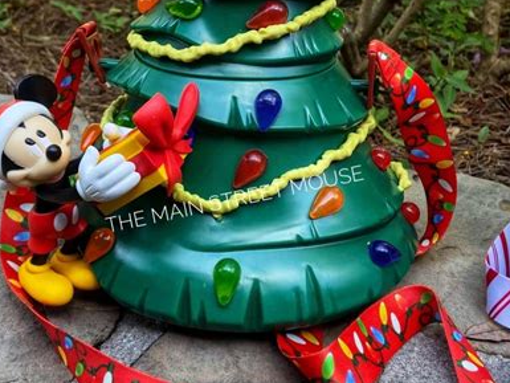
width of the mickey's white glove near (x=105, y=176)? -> About 2.4 cm.
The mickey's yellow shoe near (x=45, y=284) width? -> About 1.8 cm.
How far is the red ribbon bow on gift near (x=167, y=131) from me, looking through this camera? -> About 55.7 cm.
